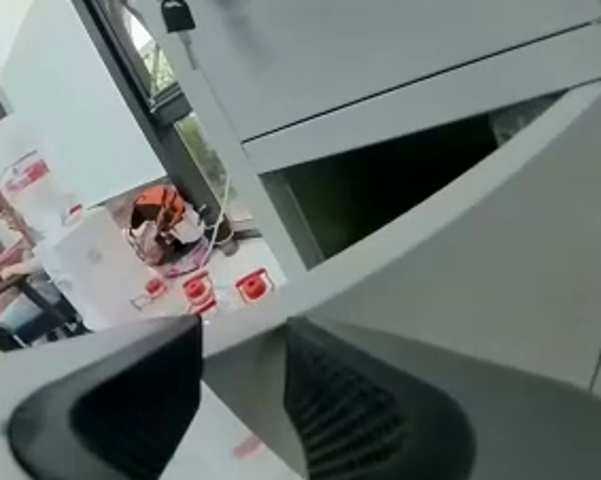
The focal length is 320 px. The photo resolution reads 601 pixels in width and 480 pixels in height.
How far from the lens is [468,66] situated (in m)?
0.16

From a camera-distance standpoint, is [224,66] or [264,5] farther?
[224,66]

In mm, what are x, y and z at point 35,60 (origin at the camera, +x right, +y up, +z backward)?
(-1645, 1060, -1358)

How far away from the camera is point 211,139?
0.26 m

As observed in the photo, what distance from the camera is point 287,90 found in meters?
0.21

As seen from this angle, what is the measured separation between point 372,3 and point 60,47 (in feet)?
6.25

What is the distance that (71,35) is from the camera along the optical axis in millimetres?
1130

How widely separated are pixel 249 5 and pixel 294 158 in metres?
0.12

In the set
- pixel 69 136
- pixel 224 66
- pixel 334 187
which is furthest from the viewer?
pixel 69 136

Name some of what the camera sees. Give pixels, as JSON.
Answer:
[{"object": "door", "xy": [489, 179]}]

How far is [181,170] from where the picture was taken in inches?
53.60

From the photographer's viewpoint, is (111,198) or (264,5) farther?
(111,198)

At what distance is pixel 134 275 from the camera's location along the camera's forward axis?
1188mm

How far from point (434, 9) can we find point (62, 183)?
1.36 m

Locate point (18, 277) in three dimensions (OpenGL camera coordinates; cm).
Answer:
(-144.6, -27.6, -131.8)

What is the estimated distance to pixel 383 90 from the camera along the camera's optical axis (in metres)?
0.19

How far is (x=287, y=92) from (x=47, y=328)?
1.93m

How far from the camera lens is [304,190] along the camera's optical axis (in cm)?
30.8
